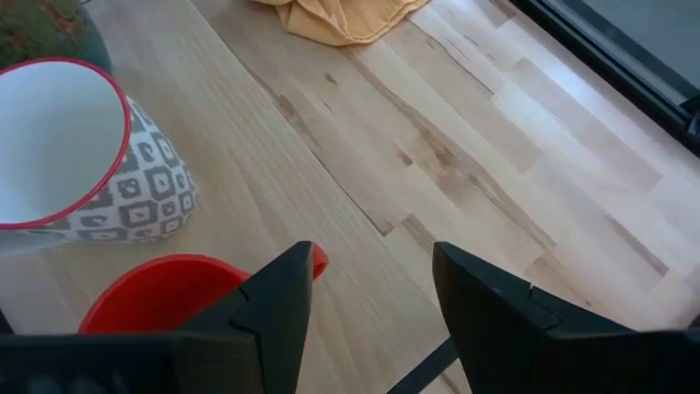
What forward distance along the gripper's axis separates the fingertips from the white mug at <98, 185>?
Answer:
5.1 centimeters
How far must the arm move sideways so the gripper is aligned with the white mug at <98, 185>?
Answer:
left 12.0 centimeters
